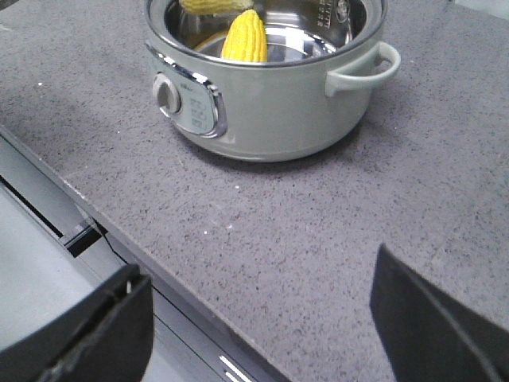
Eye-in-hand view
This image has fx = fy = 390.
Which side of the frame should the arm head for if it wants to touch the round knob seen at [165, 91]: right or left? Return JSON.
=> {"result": "left"}
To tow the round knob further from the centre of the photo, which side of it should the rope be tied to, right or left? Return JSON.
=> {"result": "left"}
